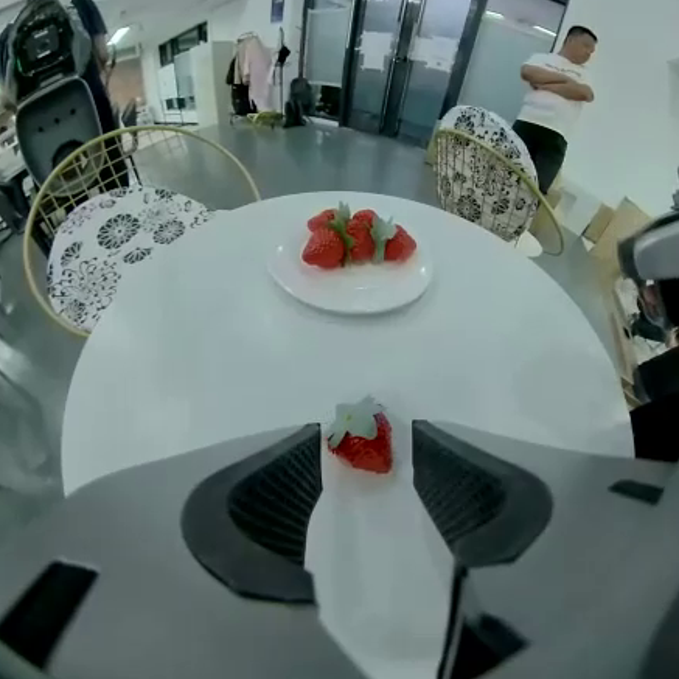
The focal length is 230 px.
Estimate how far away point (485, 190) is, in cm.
53.3
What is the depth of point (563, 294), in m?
0.244
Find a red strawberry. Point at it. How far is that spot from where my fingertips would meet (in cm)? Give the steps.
Where the fingertips would meet: pixel (383, 416), depth ≈ 11.0 cm
Red strawberry: pixel (325, 247), depth ≈ 18.4 cm
Ahead = object depth - fingertip depth = 18.4 - 11.0 = 7.4 cm
Right of the fingertips ≈ -4.2 cm
Down from the fingertips ≈ -10.2 cm
Distance = sqrt(ahead^2 + right^2 + down^2) = sqrt(7.4^2 + (-4.2)^2 + (-10.2)^2) = 13.3 cm
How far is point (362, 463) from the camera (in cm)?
10.0
